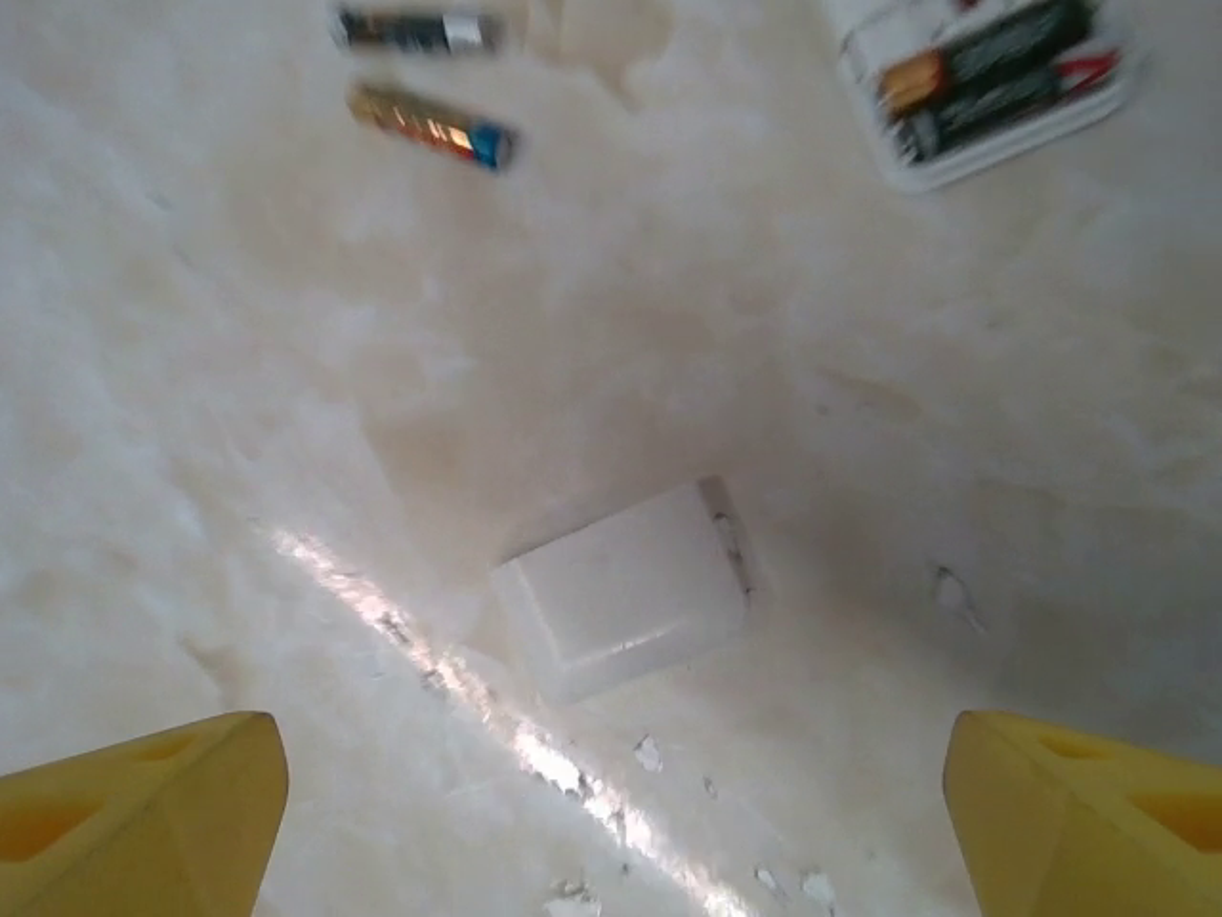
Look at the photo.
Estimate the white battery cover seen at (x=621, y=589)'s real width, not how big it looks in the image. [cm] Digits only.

3.8

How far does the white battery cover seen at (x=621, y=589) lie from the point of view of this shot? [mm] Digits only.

179

